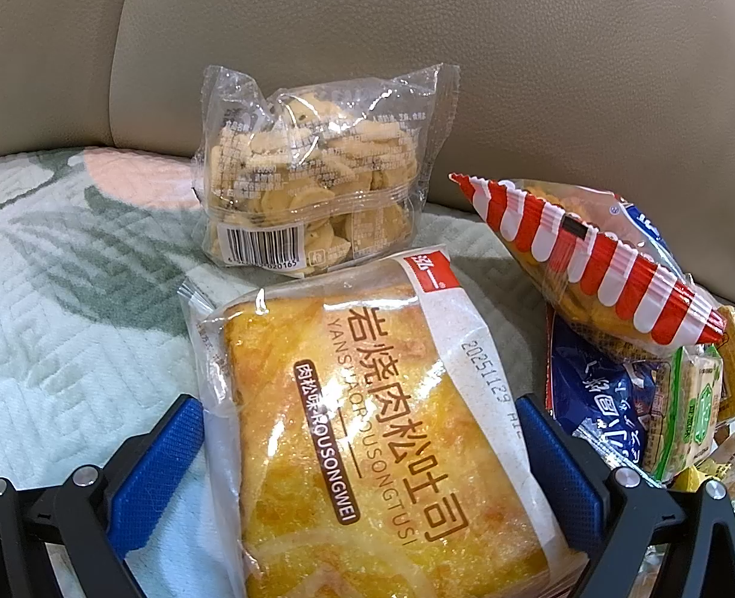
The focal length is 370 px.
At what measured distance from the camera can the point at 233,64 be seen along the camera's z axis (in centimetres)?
12.9

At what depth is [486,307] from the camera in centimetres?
16.8

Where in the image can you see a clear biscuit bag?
[312, 193]

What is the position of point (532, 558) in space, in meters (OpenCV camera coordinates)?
(0.037, 0.057, 0.062)

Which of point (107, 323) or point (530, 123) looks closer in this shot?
point (107, 323)

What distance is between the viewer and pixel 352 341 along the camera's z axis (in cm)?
9.4

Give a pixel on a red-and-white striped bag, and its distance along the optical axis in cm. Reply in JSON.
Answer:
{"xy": [595, 265], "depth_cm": 11.2}

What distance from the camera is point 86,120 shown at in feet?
0.447

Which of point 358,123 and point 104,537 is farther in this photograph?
point 358,123

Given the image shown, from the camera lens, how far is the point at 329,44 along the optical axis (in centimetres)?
12.6

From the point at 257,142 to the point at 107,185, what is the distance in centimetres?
9.6

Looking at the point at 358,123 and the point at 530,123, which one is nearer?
the point at 358,123

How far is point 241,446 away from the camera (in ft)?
0.279

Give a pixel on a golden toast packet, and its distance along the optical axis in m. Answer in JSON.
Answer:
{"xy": [384, 482], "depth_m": 0.078}

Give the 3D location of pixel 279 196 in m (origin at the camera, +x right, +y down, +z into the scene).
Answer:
(-0.027, -0.031, 0.110)

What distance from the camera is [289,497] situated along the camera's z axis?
76 millimetres

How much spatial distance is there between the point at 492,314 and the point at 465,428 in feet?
0.311

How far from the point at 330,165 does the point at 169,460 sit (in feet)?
0.320

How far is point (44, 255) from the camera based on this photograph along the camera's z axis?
0.359 ft

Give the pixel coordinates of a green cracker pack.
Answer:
(691, 410)

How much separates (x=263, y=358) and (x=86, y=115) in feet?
0.547
